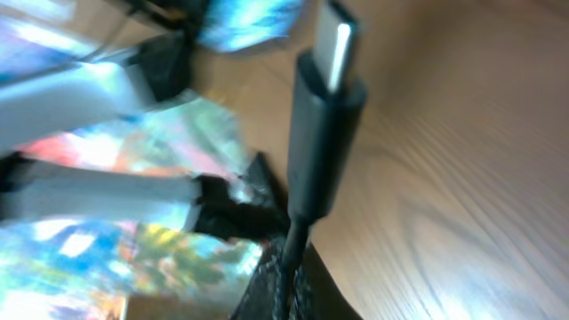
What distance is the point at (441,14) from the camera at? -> 363 millimetres
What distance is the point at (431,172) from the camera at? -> 310 millimetres
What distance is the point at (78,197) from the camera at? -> 338 millimetres
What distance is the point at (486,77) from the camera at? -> 292 millimetres
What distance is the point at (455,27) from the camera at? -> 339 millimetres
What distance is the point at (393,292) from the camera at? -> 304 millimetres
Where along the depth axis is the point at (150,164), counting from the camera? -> 1031 millimetres
